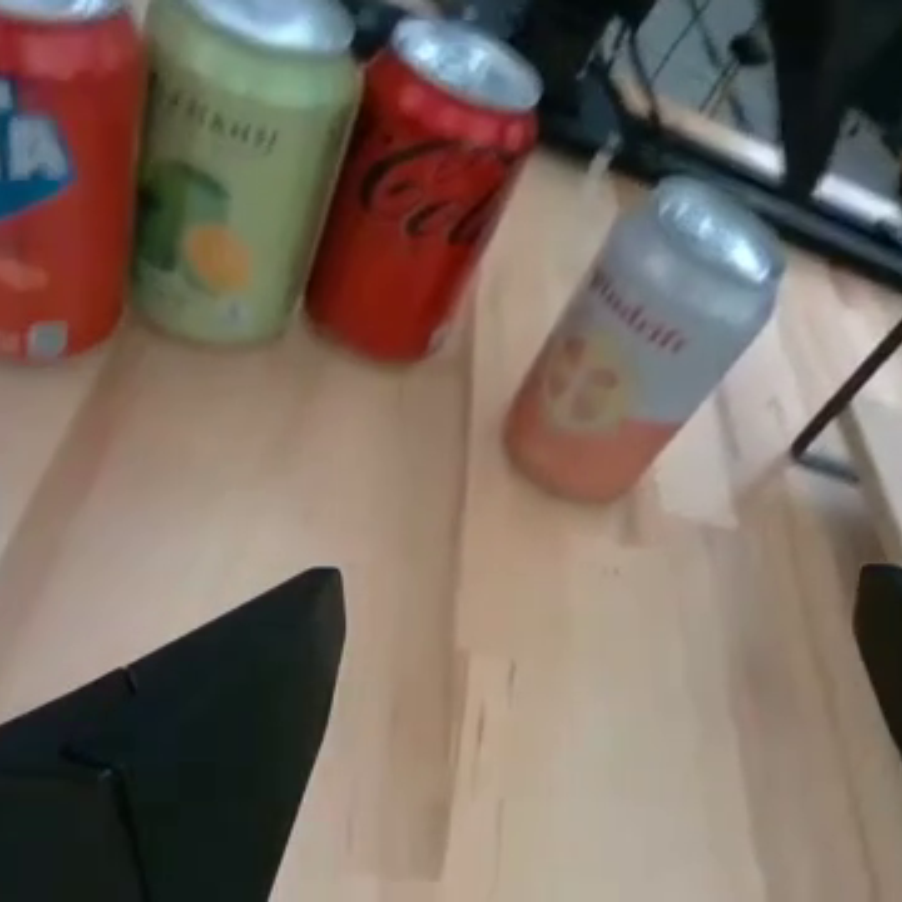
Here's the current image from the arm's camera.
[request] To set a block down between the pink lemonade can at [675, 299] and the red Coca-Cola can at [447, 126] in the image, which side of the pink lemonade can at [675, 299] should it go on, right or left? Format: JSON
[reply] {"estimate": "left"}
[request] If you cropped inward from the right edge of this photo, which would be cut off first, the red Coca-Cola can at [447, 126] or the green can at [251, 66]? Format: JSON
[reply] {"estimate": "the red Coca-Cola can"}
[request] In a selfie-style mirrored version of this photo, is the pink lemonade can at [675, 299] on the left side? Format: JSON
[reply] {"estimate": "yes"}
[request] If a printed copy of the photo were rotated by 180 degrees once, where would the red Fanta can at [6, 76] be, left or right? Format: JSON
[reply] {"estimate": "right"}
